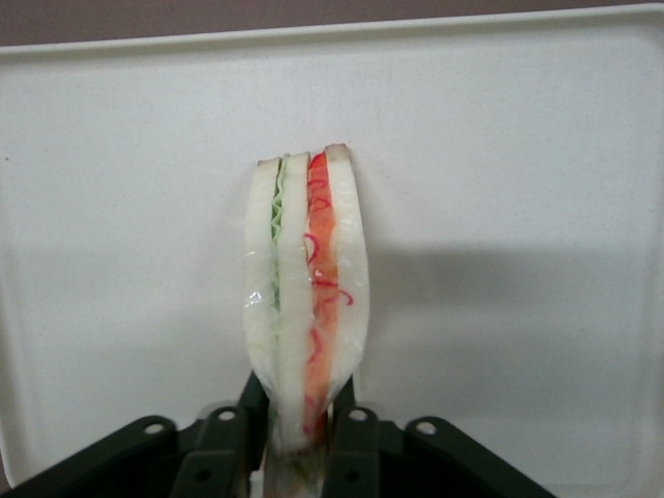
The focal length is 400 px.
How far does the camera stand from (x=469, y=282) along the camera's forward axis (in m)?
0.212

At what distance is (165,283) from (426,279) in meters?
0.144

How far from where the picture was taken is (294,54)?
0.199m

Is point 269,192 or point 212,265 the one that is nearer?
point 269,192

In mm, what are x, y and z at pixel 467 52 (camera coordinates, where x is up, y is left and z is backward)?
(98, -64, -193)

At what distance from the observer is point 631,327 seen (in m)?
0.211

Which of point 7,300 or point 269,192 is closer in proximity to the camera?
point 269,192

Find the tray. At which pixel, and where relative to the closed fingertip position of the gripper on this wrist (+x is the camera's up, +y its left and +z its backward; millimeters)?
(519, 156), offset (101, -104, -36)

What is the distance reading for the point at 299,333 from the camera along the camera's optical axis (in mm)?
136

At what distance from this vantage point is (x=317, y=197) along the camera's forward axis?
0.160 meters

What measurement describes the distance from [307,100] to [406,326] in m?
0.129

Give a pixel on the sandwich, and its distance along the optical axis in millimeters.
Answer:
(306,301), 139 millimeters

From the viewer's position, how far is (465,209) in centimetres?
20.6

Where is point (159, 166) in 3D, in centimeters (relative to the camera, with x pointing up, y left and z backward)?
(4.7, 9.3, -21.3)

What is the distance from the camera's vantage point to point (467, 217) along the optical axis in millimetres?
207

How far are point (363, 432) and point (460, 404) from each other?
5.36 inches

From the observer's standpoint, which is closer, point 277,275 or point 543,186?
point 277,275

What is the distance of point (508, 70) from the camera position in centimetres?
19.3

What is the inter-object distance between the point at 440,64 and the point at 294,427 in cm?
17.5
